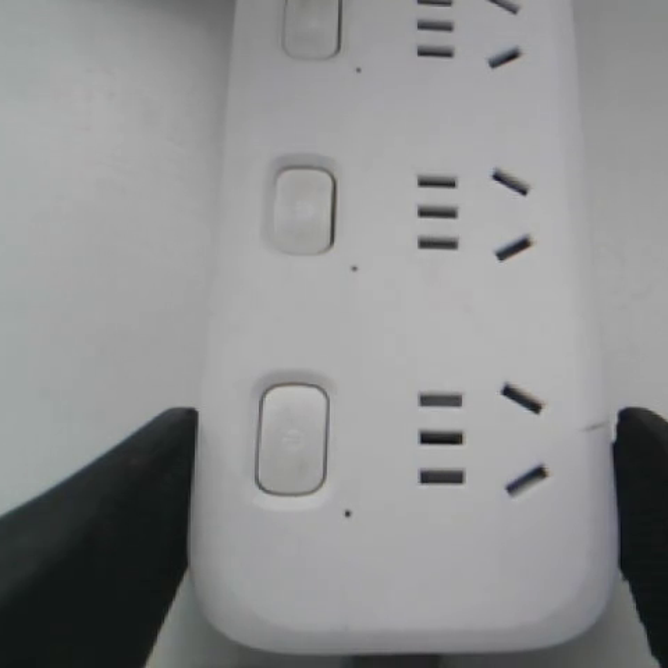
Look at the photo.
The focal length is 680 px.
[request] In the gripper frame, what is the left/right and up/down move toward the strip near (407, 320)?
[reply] left 0.0 in / up 1.0 in
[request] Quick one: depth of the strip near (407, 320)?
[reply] 4.7 in
